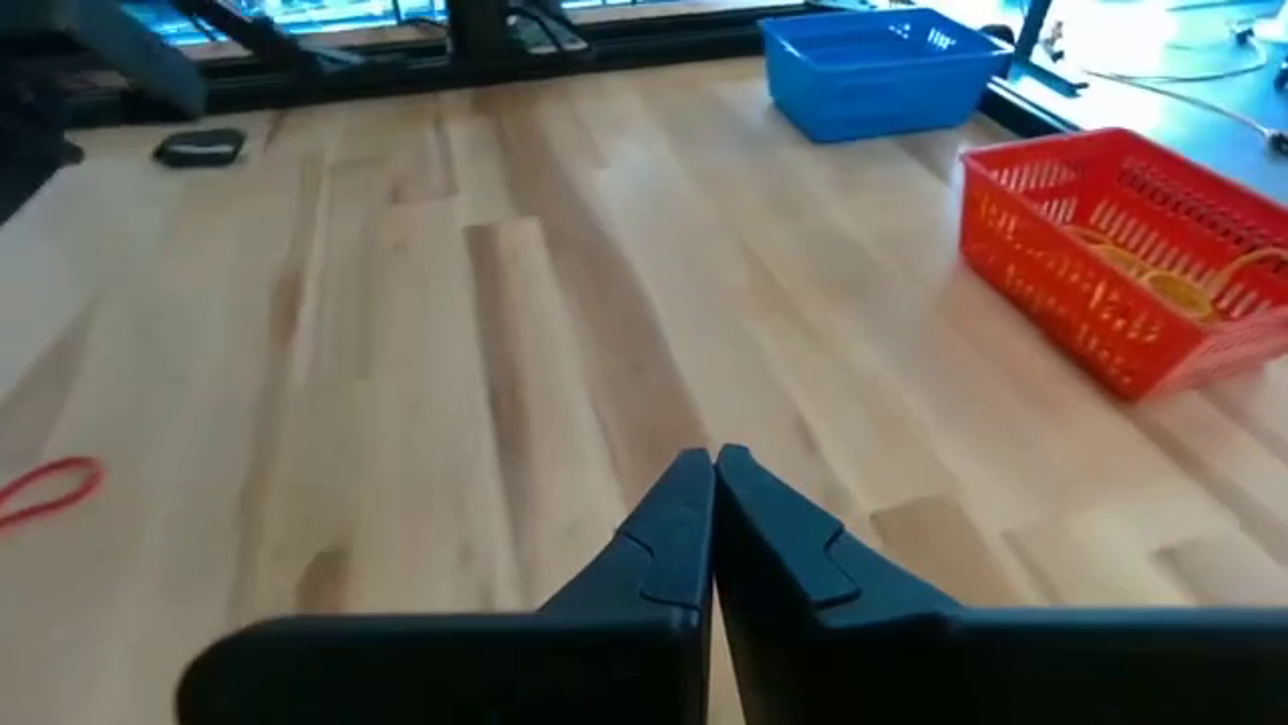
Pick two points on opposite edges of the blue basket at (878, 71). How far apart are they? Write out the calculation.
Physical size ≈ 16.5 cm
Opposite edges: (768, 84), (1006, 55)
Size in the image = √((1006 - 768)² + (84 - 55)²) = 240 px
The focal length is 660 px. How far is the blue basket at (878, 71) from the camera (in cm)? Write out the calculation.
Distance = focal length × physical size / size in the image = 660 × 16.5 / 240 = 45.4 cm
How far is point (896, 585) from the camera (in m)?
0.062
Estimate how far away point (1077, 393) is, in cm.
29.5
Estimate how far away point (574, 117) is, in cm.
50.8
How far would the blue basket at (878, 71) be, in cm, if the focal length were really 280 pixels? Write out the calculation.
Distance = focal length × physical size / size in the image = 280 × 16.5 / 240 = 19.2 cm
